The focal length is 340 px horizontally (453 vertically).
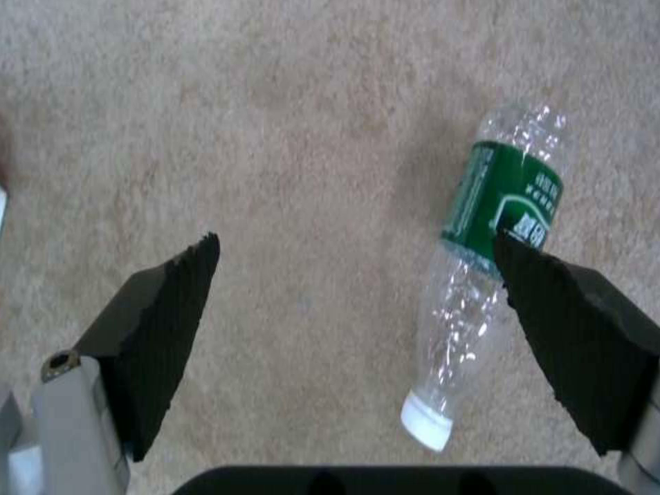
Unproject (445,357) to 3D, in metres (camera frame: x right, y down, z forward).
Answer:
(0.076, 0.054, 0.220)

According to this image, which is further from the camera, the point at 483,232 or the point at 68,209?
the point at 68,209

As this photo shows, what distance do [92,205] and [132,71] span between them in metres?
0.090

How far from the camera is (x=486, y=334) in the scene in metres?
0.214

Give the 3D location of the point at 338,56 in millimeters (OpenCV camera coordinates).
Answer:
(7, -113, 265)

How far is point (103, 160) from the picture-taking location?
0.912 feet

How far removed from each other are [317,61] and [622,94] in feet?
0.744

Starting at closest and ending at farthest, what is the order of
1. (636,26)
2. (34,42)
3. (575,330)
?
(575,330) → (636,26) → (34,42)

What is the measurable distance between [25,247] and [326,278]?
25.3 centimetres

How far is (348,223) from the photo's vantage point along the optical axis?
26.0cm

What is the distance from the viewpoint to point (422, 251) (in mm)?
255

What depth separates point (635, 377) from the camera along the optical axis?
7.0cm

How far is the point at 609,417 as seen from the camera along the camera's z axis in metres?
0.077

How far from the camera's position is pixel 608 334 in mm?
76

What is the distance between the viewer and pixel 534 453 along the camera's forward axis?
24.2 cm

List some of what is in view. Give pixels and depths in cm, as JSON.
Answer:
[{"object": "bottle", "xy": [506, 199], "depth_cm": 19.9}]

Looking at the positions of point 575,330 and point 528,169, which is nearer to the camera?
point 575,330

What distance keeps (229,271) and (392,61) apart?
0.177m
